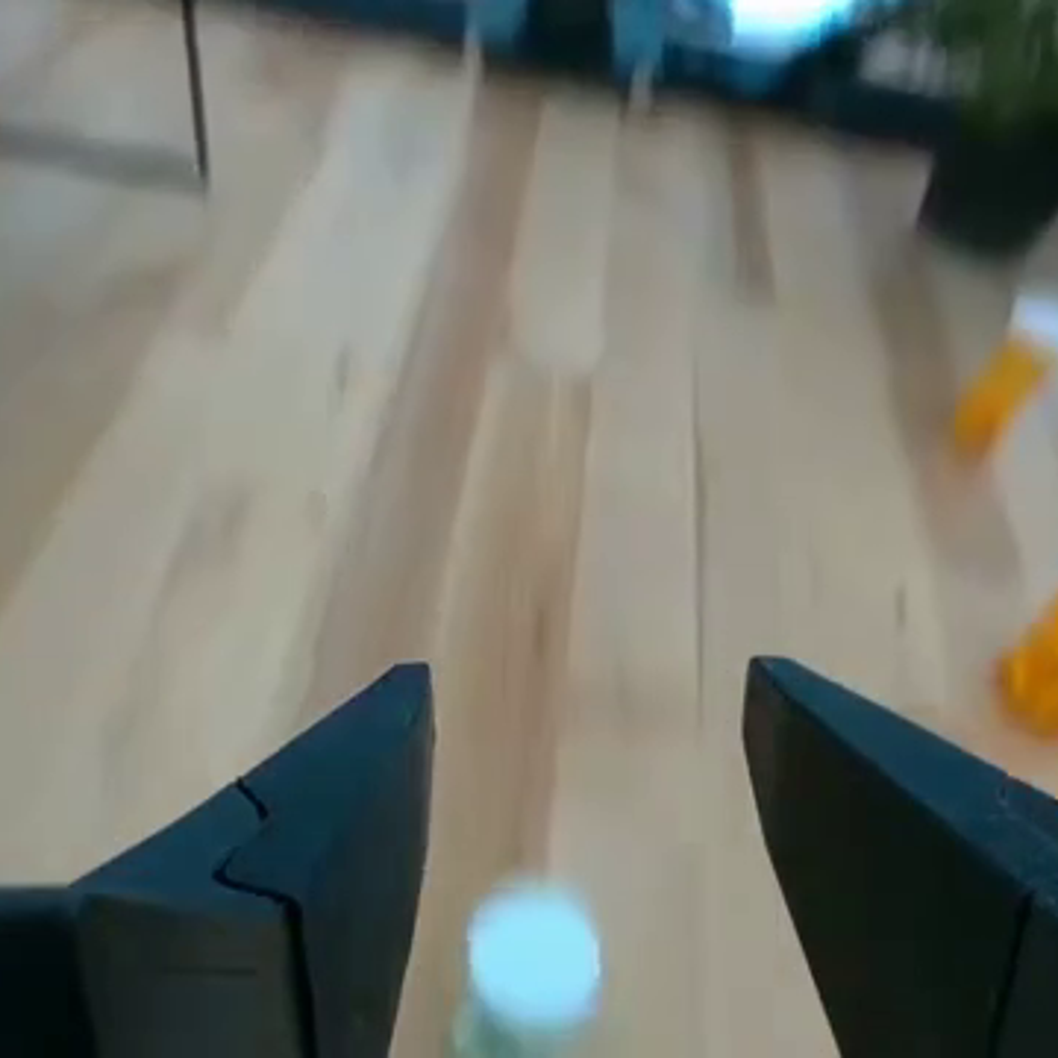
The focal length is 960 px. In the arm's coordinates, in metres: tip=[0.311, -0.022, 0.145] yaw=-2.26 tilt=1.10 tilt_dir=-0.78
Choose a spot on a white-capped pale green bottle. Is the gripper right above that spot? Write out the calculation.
White-capped pale green bottle: pixel (530, 956)
Where the gripper would land: (465, 981)
Error right in the picture ≈ 0.013 m
Error up in the picture ≈ 0.005 m
Picture right, in the arm's axes = (cos(yaw), sin(yaw)) = (cos(-2.26), sin(-2.26)) = (-0.636, -0.772)
Picture up, in the arm's axes = (-sin(yaw), cos(yaw)) = (0.772, -0.636)
Move = error right · picture right + error up · picture up = 0.013 · (-0.636, -0.772) + 0.005 · (0.772, -0.636) = (-0.004, -0.013) m
Goal = tip + move = (0.311, -0.022) + (-0.004, -0.013) = (0.307, -0.035) m
Length of the move = √((-0.004)² + (-0.013)²) = 0.014 m
Lined up (within 0.02 m)? 0.014 < 0.02, so yes
